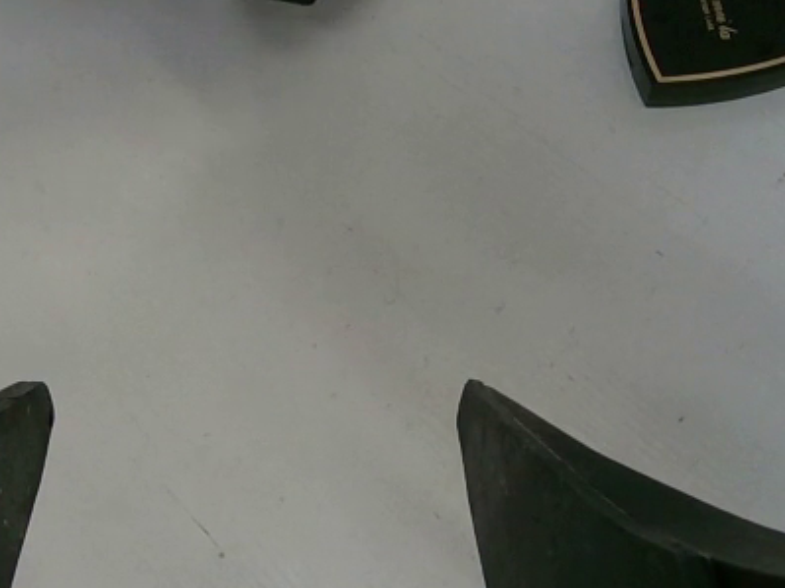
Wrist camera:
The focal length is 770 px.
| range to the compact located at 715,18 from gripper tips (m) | 0.290 |
